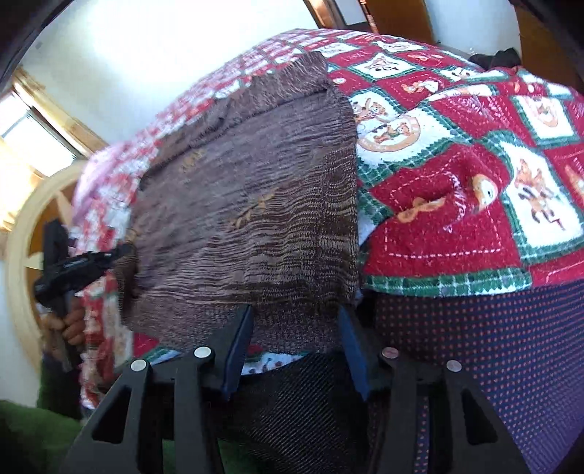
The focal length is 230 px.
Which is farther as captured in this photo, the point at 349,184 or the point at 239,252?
the point at 239,252

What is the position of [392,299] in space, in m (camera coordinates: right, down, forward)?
(0.051, 0.025, 0.108)

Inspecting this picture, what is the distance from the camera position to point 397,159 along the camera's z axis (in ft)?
0.424

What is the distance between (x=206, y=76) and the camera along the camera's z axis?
1063mm

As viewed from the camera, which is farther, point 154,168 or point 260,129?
point 154,168

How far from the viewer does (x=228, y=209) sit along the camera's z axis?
22.8 cm

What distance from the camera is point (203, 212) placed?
0.246 metres

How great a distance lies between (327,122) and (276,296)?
0.191 m

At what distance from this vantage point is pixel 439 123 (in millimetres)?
121

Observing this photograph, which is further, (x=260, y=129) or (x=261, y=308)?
(x=260, y=129)

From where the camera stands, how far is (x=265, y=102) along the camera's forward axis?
293 mm

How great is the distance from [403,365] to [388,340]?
4.1cm

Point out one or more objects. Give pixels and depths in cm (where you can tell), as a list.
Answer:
- dark dotted sheet (493, 357)
- quilt (456, 190): 9.7 cm
- sweater (256, 204): 17.5 cm

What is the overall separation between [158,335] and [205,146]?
29.6 centimetres

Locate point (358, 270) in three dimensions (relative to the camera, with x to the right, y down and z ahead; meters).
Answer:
(0.035, 0.010, 0.117)

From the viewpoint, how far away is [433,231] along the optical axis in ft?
0.329

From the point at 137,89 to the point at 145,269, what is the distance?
259.3 centimetres

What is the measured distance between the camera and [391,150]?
0.443 feet
